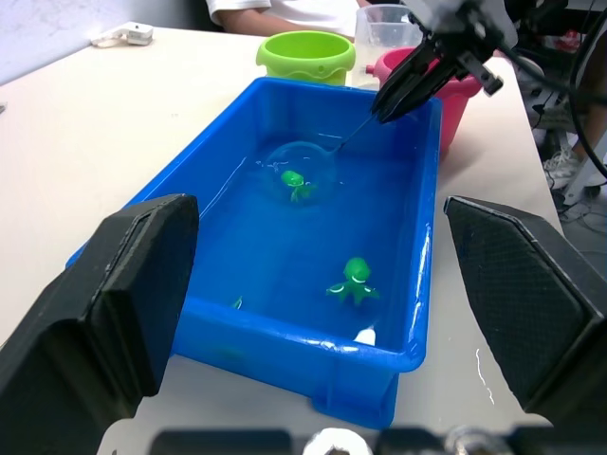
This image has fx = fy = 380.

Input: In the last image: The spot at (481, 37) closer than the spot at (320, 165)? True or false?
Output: True.
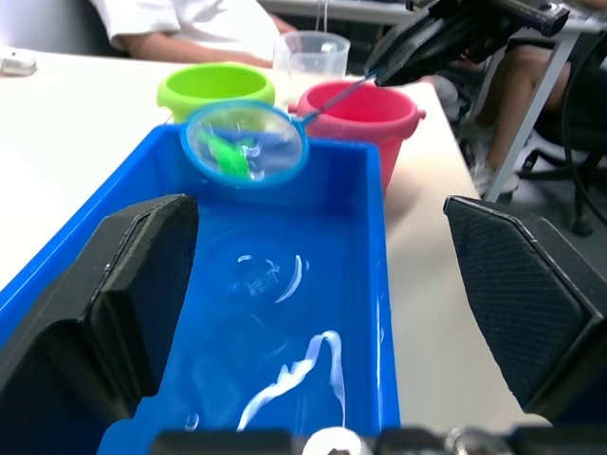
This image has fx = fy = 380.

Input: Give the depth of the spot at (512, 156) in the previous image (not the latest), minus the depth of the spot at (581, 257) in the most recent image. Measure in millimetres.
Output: 345
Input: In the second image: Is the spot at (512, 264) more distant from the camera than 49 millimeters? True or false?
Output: True.
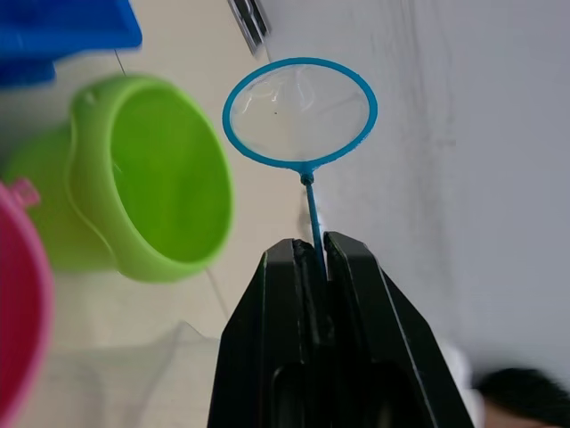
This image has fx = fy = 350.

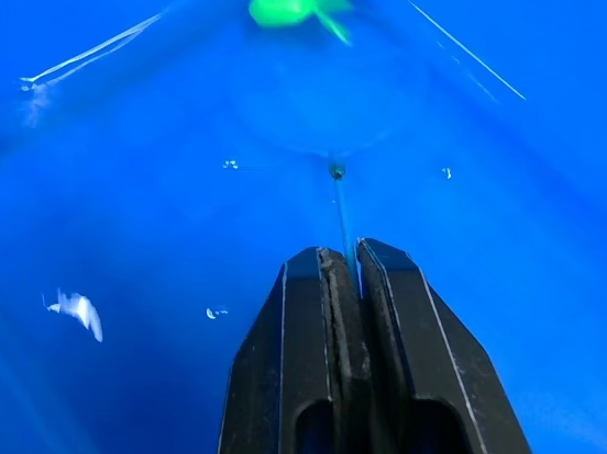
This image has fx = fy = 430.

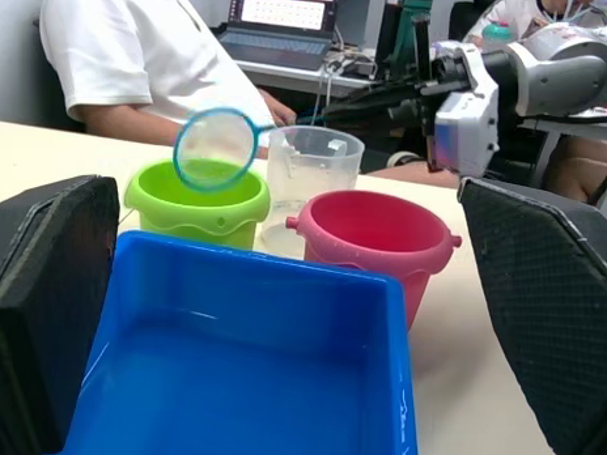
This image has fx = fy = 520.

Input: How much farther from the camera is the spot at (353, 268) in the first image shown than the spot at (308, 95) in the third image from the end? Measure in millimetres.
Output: 81
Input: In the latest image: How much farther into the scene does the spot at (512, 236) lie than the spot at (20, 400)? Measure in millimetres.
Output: 22
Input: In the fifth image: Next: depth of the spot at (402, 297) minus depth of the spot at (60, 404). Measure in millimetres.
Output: 240
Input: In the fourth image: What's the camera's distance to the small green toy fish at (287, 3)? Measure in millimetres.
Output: 166
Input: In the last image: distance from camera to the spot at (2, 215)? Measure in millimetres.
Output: 67
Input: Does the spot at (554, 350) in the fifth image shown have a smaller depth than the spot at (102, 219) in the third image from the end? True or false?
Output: True.
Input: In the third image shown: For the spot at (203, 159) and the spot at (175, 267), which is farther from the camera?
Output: spot at (203, 159)
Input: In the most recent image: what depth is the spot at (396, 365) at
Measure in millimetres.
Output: 254
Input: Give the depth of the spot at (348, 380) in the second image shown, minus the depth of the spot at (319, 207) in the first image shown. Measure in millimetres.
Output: -120
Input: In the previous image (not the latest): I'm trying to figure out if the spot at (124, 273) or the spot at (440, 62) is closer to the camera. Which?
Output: spot at (124, 273)
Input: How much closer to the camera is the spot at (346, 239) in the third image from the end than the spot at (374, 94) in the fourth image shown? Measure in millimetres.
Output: 81
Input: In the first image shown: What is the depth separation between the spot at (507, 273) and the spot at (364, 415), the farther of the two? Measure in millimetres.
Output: 124
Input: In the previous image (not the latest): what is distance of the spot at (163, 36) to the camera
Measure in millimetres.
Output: 154
